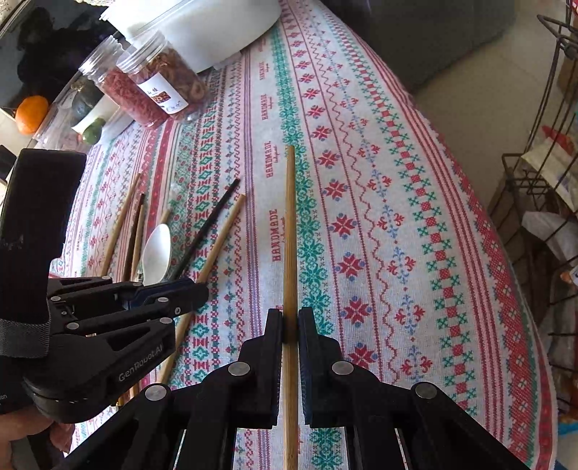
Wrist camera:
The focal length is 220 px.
For point <243, 108> and point <336, 157>, how much farther from the camera is the first?
(A) 61 mm
(B) 127 mm
=> (A)
Is point <117, 385> set back farther from the camera than point <380, 263>?
(A) Yes
(B) No
=> (B)
Is point <301, 445> at less than 91 mm from the camera?
(A) Yes
(B) No
=> (B)
Guess how far point <335, 41> is from the lens.
(A) 244 mm
(B) 347 mm
=> (A)
Distance of point <470, 212> from the lens?
(A) 82 mm
(B) 245 mm
(C) 142 mm
=> (C)
